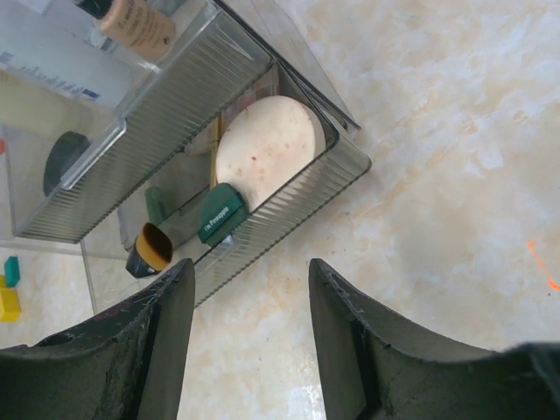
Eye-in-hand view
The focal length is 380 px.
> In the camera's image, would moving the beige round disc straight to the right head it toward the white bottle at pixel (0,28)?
No
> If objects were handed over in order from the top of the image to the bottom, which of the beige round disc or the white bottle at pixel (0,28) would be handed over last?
The beige round disc
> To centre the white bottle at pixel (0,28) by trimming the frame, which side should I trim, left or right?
Right
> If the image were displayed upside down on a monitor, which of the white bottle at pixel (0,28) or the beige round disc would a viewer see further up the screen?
The beige round disc
